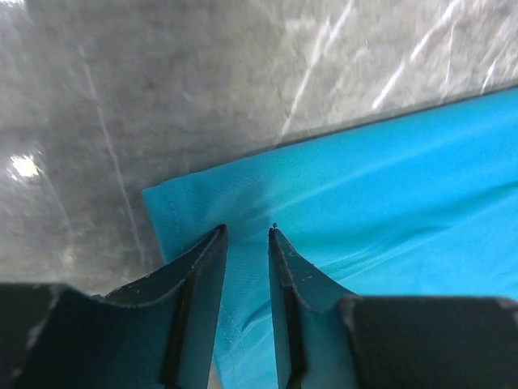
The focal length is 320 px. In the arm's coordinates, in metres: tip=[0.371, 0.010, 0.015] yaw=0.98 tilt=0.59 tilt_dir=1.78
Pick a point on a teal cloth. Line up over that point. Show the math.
Teal cloth: at (400, 206)
Spot straight below the gripper: (241, 228)
Offset right in the picture ≈ 0.106 m
Offset up in the picture ≈ -0.011 m, after correcting for the viewing angle (in raw pixels, the point is above the landing spot)
Picture right, in the arm's axes = (cos(yaw), sin(yaw)) = (cos(0.98), sin(0.98)) = (0.557, 0.830)
Picture up, in the arm's axes = (-sin(yaw), cos(yaw)) = (-0.830, 0.557)
Move = offset right × picture right + offset up × picture up = 0.106 × (0.557, 0.830) + (-0.011) × (-0.830, 0.557) = (0.068, 0.082) m
Target = tip + move = (0.371, 0.010) + (0.068, 0.082) = (0.439, 0.092) m
Length of the move = √(0.068² + 0.082²) = 0.107 m
Lined up already (within 0.02 m)? 0.107 ≥ 0.02, so no
